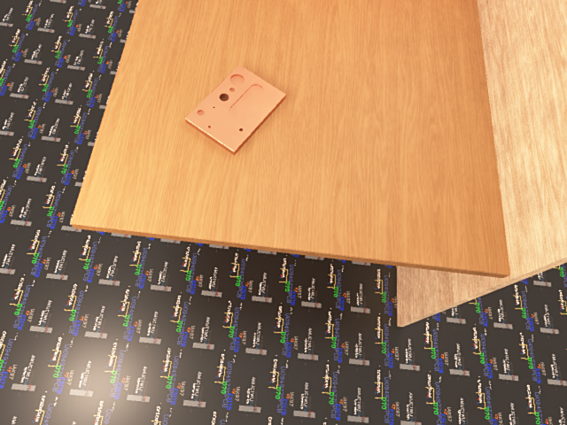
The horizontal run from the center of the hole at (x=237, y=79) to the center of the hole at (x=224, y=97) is 60 mm.
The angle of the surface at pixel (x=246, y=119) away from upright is 90°.
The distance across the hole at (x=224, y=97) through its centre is 23 mm.
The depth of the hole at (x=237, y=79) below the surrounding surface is 6 mm.
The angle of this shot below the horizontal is 67°.
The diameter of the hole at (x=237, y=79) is 34 mm.
